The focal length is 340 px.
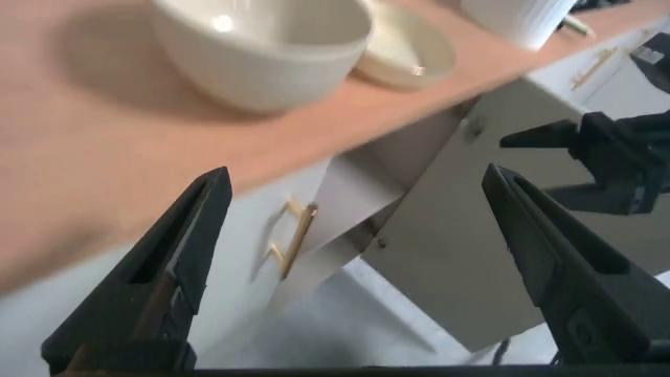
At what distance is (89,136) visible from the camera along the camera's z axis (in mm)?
167

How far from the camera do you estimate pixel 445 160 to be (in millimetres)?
703

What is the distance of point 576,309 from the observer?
0.279 ft

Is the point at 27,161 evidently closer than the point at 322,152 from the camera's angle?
Yes

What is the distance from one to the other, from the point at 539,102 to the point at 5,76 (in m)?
0.613

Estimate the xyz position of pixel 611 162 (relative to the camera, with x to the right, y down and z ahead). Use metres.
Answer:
(0.275, -0.031, 0.335)

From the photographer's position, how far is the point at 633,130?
0.338m

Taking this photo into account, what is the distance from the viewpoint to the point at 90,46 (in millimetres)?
209

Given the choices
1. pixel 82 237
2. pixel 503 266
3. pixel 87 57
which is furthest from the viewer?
pixel 503 266

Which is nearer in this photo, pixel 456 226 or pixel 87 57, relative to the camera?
pixel 87 57

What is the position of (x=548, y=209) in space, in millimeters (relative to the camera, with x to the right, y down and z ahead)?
(68, 5, 108)

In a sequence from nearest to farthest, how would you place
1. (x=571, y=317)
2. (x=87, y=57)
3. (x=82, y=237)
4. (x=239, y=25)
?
1. (x=571, y=317)
2. (x=82, y=237)
3. (x=87, y=57)
4. (x=239, y=25)

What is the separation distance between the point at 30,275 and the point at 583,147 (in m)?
0.466

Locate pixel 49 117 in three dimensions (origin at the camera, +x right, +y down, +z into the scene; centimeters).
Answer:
(-14.3, -3.8, 16.7)

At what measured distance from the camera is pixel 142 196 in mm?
156

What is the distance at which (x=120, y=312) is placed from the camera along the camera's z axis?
0.234 ft

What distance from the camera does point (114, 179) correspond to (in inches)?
6.18

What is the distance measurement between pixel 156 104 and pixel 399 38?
0.922 feet

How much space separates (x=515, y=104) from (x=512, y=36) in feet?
0.355

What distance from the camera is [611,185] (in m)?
0.325

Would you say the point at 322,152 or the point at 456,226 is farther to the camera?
the point at 456,226

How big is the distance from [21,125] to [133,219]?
0.077 m

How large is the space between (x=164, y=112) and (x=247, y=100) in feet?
0.155
